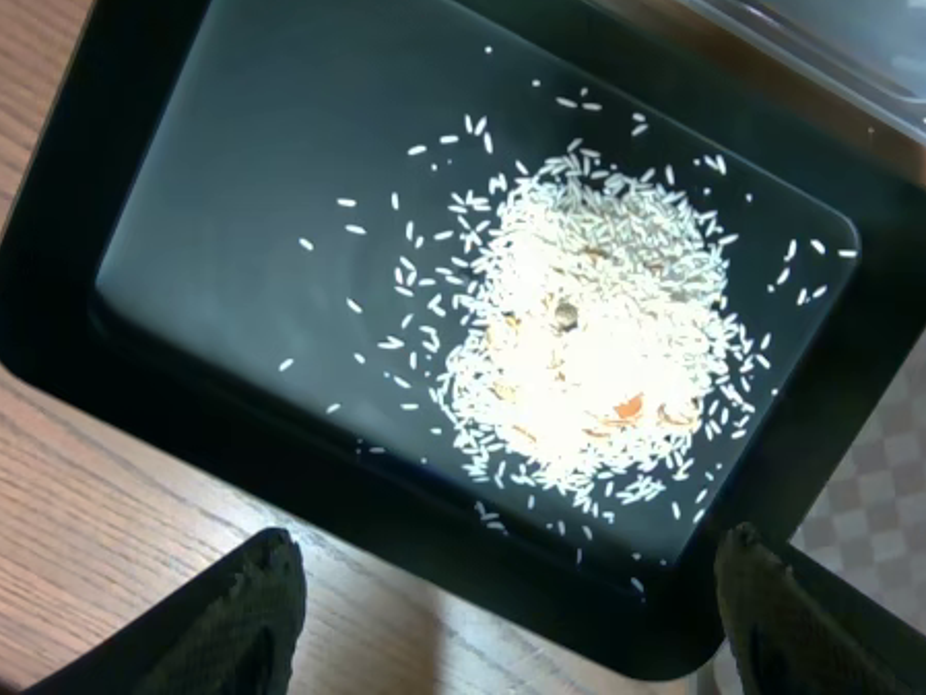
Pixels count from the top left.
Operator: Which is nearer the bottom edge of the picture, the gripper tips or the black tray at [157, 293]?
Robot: The gripper tips are nearer the bottom of the picture than the black tray at [157, 293].
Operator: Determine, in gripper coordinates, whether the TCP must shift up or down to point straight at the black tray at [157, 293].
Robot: Move down.
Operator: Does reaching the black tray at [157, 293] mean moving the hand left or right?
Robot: Left, I think.
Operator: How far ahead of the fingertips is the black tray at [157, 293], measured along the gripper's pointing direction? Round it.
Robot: About 16 cm, forward only.
